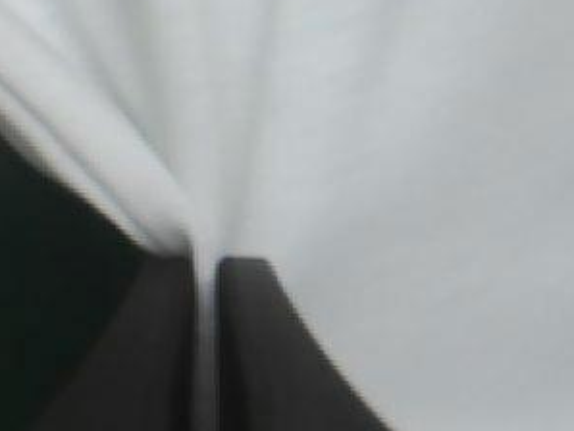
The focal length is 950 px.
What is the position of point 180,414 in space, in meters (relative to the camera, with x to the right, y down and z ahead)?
(-0.010, 0.019, 0.096)

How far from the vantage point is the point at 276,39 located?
0.166 metres

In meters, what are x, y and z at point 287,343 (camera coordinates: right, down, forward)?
(0.000, 0.012, 0.096)

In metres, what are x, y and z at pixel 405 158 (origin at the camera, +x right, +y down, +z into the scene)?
(0.021, -0.010, 0.173)

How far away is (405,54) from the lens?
17.4 cm

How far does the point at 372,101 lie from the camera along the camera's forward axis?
17.2cm

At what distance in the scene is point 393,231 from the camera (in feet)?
0.564

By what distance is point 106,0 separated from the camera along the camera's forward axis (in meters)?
0.158

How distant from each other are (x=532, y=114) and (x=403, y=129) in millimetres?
26

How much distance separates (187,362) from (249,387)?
0.014 meters

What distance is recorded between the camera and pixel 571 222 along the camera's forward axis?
0.179 meters

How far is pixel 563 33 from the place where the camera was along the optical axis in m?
0.185

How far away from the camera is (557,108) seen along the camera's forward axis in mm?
183

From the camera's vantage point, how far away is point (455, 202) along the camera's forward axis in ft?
0.574

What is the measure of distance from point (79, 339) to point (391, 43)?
0.077 meters
